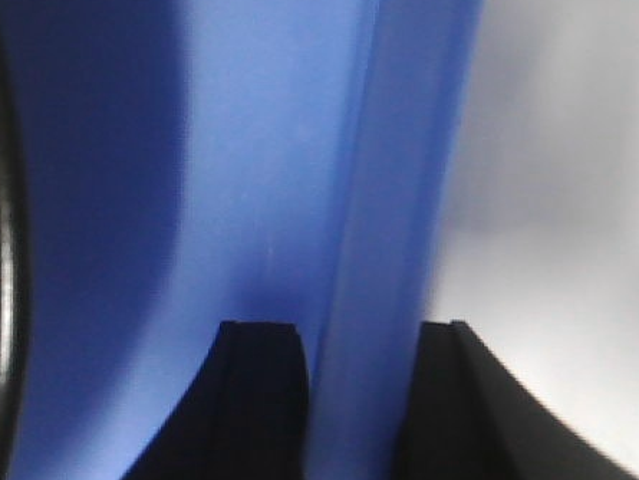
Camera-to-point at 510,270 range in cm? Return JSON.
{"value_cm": 17}
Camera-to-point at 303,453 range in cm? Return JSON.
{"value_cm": 10}
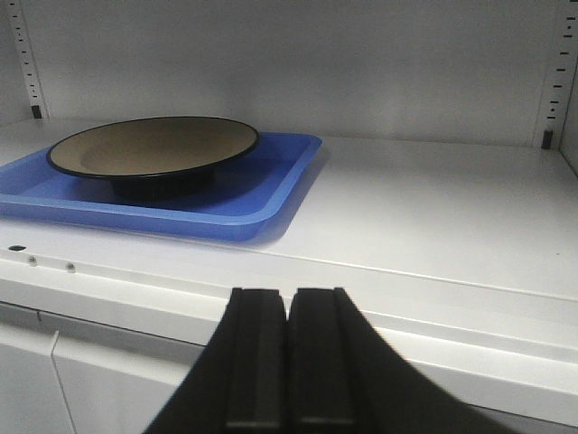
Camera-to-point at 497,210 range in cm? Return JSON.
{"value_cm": 44}
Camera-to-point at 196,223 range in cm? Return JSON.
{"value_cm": 37}
